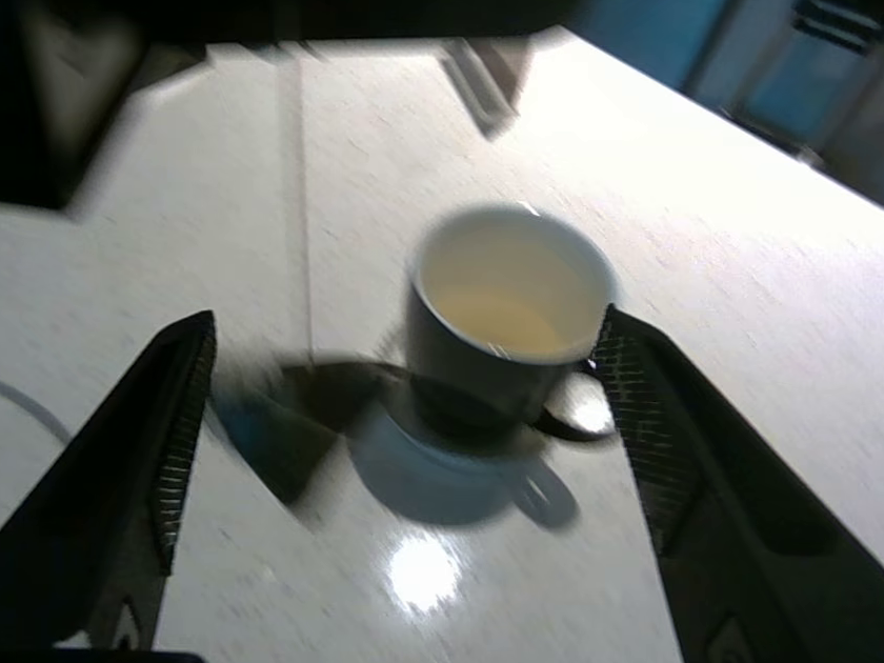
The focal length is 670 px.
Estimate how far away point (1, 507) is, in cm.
31.0
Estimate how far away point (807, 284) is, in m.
0.43
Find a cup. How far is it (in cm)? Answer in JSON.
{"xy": [508, 274], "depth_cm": 30.4}
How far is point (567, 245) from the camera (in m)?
0.30
